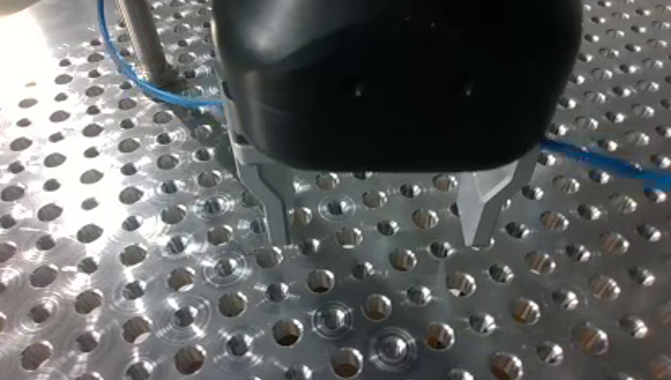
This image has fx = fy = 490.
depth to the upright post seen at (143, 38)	212 millimetres.
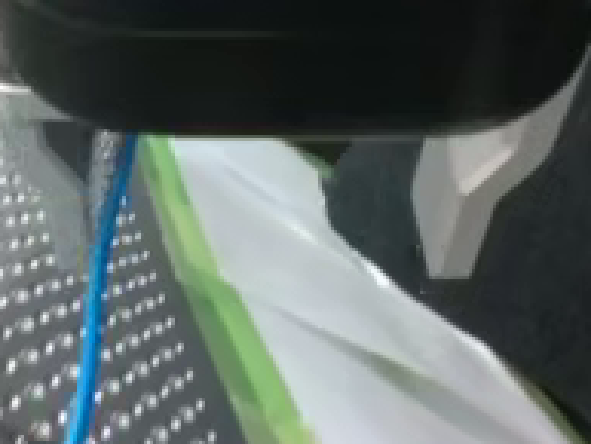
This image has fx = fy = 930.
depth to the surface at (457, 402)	680 millimetres.
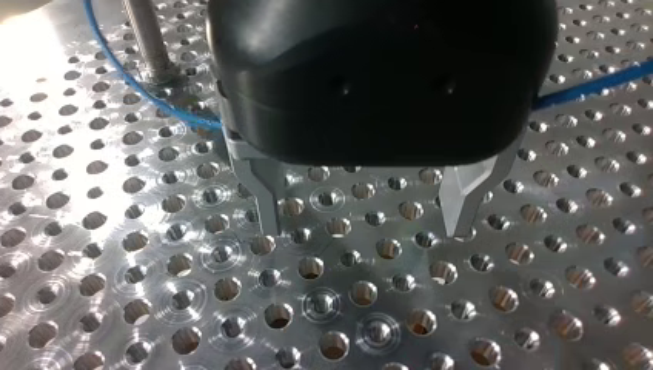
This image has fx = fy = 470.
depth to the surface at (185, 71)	235 millimetres.
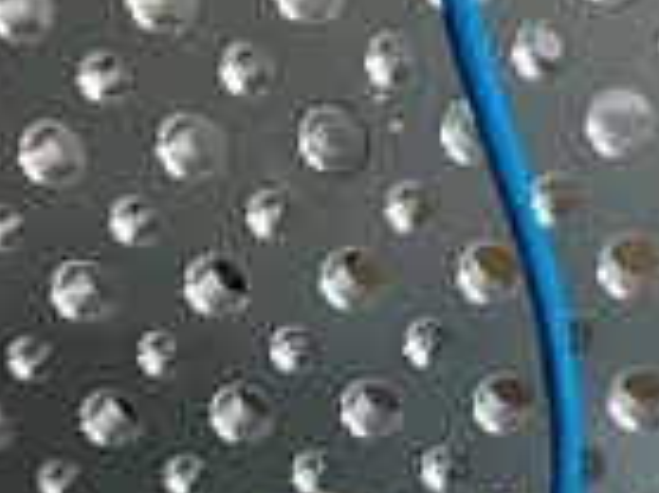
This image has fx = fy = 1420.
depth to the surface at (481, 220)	199 millimetres.
